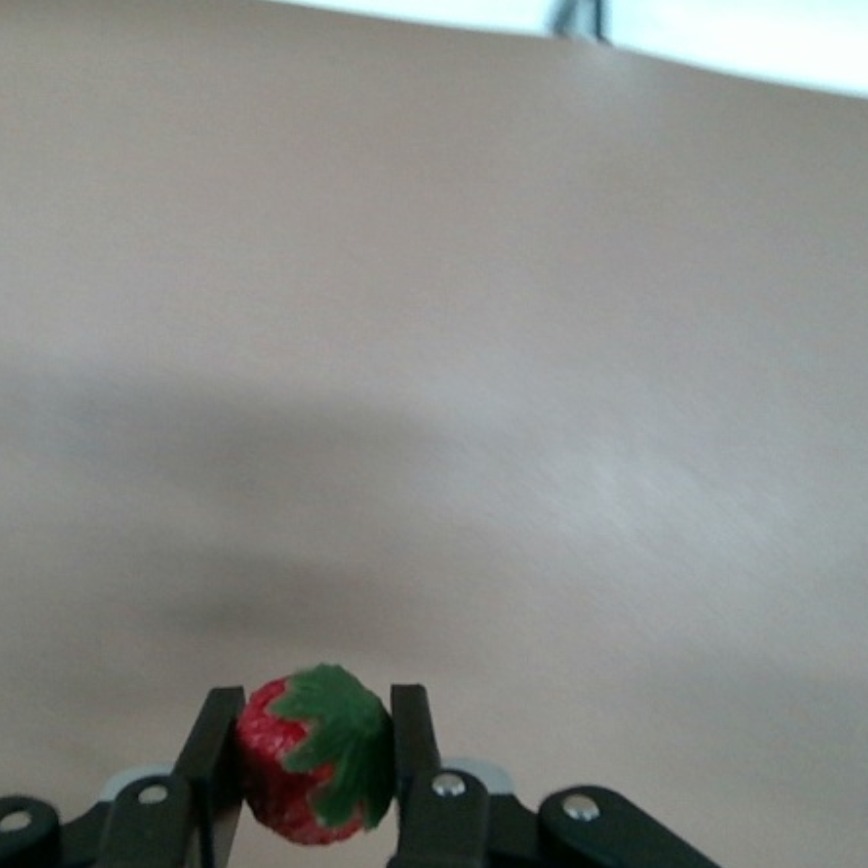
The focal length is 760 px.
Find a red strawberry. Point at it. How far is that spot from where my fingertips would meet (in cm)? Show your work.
Where the fingertips would meet: pixel (318, 726), depth ≈ 16.4 cm
Red strawberry: pixel (313, 730), depth ≈ 13.6 cm
Ahead = object depth - fingertip depth = 13.6 - 16.4 = -2.8 cm
Right of the fingertips ≈ 0.1 cm
Down from the fingertips ≈ -0.9 cm
Straight-line distance = √(ahead² + right² + down²) = √((-2.8)² + 0.1² + (-0.9)²) = 2.9 cm
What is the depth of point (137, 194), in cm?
31.9
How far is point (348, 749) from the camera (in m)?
0.137
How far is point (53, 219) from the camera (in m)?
0.322
